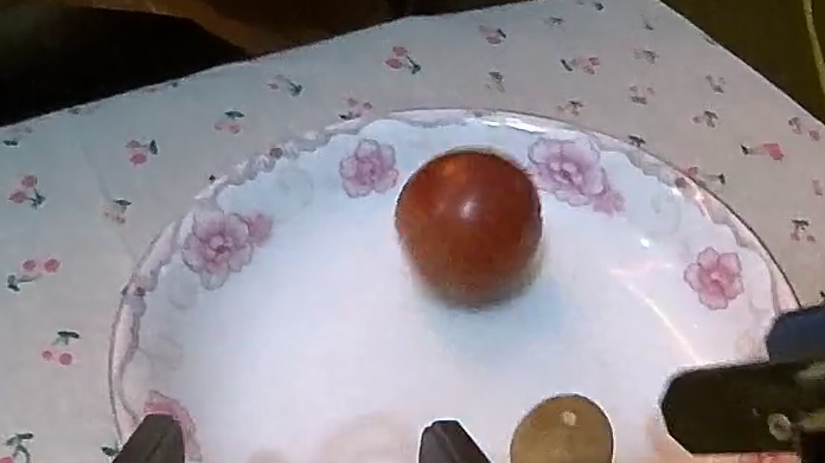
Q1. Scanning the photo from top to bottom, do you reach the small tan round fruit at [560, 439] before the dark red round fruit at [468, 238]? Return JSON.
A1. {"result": "no"}

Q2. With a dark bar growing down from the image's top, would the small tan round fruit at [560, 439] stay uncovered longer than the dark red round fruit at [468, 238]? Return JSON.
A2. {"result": "yes"}

